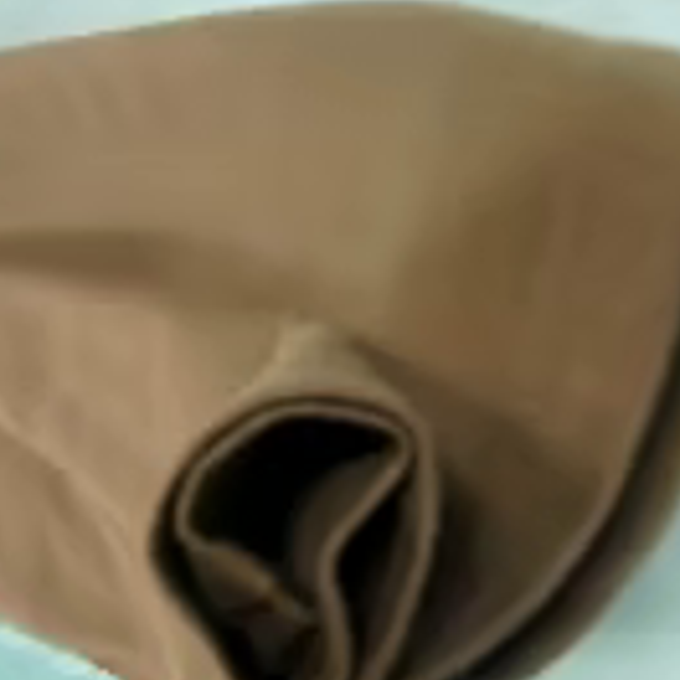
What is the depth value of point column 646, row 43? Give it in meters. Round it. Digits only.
0.20
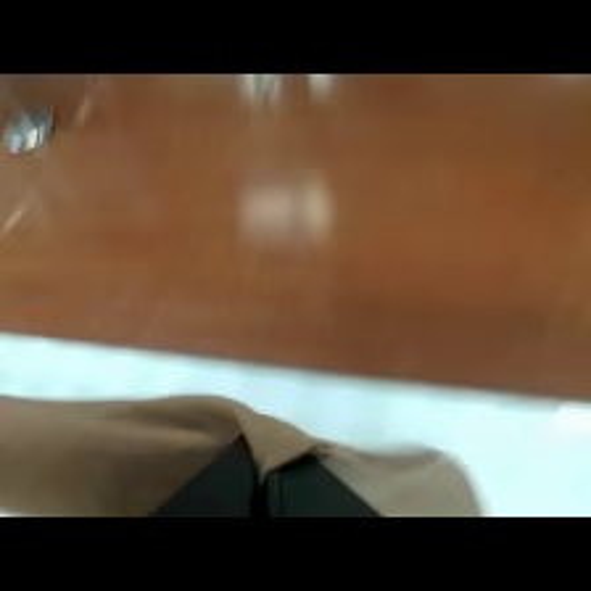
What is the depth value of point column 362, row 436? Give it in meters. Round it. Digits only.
0.70
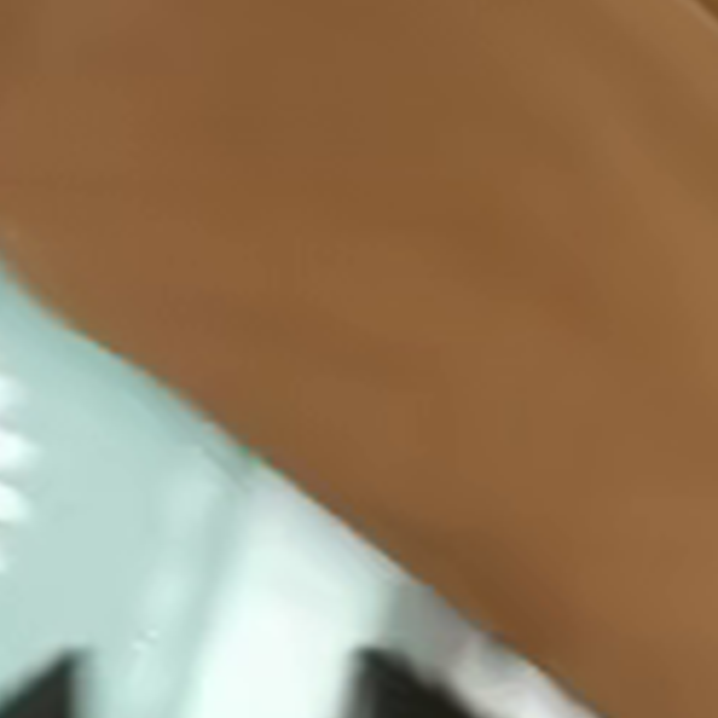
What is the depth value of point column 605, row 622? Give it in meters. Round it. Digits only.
0.42
